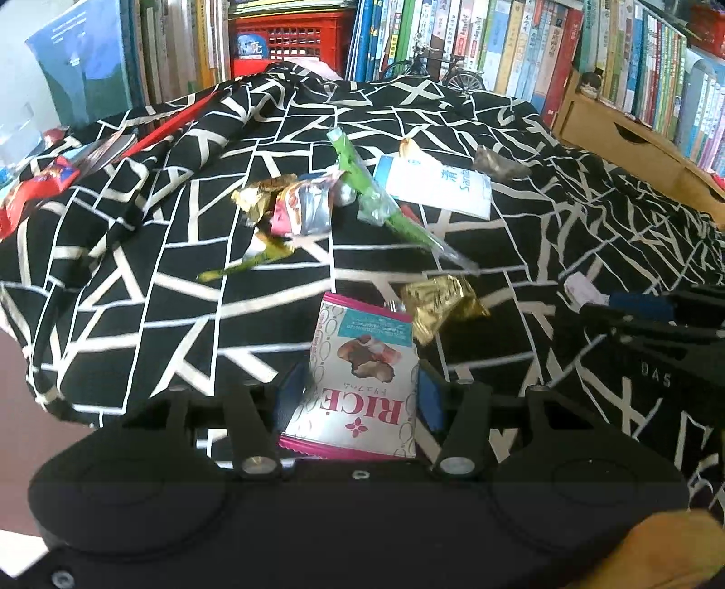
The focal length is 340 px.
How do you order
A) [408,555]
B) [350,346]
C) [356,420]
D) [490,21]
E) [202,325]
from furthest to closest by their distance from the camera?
[490,21]
[202,325]
[350,346]
[356,420]
[408,555]

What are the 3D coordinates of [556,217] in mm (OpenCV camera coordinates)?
(200, -69, 299)

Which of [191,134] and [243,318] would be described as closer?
[243,318]

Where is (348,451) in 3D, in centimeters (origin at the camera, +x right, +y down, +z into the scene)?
(-0.5, 6.6, 12.3)

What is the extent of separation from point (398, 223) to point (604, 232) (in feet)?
0.832

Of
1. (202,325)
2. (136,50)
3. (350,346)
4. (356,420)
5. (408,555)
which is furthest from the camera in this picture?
(136,50)

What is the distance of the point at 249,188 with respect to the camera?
27.5cm

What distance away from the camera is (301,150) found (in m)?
0.356

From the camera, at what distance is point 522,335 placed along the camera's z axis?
0.749ft

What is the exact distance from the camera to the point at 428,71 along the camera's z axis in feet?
1.550

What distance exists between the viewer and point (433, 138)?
39.3 cm

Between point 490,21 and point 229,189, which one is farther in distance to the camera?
point 490,21

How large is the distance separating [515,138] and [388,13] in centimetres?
27.9

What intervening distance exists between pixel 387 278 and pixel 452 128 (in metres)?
0.285

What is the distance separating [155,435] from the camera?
0.061 m

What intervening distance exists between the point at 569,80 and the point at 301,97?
41.7cm

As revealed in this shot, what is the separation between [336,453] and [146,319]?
0.187 meters

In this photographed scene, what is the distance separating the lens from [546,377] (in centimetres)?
20.9

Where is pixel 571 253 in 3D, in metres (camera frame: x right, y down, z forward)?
(0.205, -0.031, 0.283)

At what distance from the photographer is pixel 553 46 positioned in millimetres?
367

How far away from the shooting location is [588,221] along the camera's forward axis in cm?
31.4

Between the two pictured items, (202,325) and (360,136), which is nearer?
(202,325)

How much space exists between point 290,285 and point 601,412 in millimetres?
257
